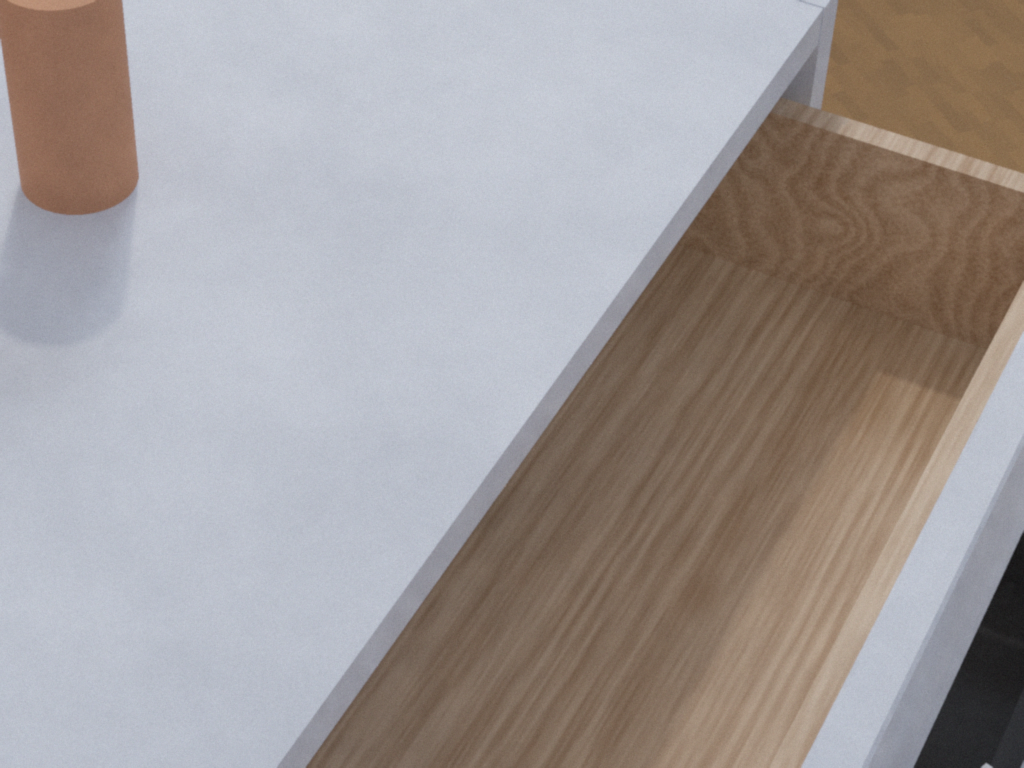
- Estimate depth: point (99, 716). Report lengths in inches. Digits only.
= 17.9
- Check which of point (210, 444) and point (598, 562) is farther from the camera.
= point (598, 562)
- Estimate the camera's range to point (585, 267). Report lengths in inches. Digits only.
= 22.0
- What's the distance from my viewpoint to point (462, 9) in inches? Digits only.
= 25.0
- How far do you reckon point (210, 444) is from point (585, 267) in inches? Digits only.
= 4.1
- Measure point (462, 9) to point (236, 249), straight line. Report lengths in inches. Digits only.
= 4.6
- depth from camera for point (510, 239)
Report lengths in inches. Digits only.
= 22.2
